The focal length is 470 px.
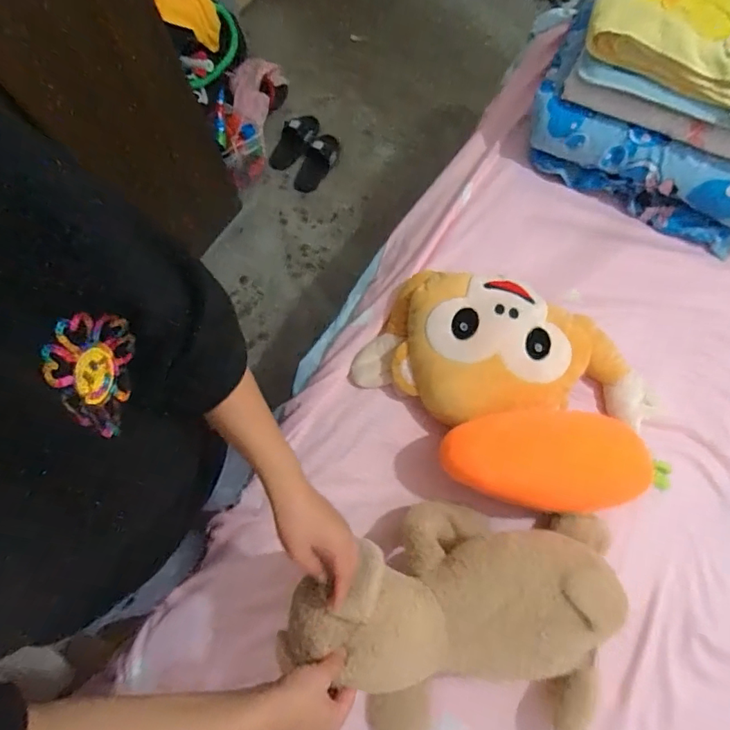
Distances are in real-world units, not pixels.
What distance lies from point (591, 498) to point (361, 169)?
4.831 feet

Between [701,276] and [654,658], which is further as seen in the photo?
[701,276]

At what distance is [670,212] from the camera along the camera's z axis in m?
0.913

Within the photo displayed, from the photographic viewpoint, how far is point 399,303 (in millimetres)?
840

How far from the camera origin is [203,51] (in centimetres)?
143.2

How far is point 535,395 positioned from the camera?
74.0 cm

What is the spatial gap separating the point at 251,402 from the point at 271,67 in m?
1.881

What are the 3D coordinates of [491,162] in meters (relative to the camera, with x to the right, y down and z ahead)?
(0.265, -0.425, 0.983)

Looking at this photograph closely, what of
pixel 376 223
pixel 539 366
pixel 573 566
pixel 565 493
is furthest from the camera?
pixel 376 223

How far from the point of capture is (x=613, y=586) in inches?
22.95

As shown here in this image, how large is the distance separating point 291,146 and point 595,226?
118.8cm

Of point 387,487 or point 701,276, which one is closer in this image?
point 387,487

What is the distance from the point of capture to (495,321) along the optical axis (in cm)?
76.2

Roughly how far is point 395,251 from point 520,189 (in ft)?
0.932

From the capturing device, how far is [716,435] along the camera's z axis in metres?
0.806

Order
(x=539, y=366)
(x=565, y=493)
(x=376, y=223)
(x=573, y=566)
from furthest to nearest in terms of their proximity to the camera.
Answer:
(x=376, y=223) → (x=539, y=366) → (x=565, y=493) → (x=573, y=566)

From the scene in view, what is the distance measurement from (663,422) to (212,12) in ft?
5.265

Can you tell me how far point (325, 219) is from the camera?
163.8 centimetres

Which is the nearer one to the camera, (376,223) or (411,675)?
(411,675)

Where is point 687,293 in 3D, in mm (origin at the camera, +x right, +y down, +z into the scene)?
(610, -136, 885)

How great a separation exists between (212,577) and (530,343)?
64.0 cm

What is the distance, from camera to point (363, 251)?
161.2 cm

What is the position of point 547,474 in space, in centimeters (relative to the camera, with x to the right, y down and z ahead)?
(25.6, 15.3, 65.6)
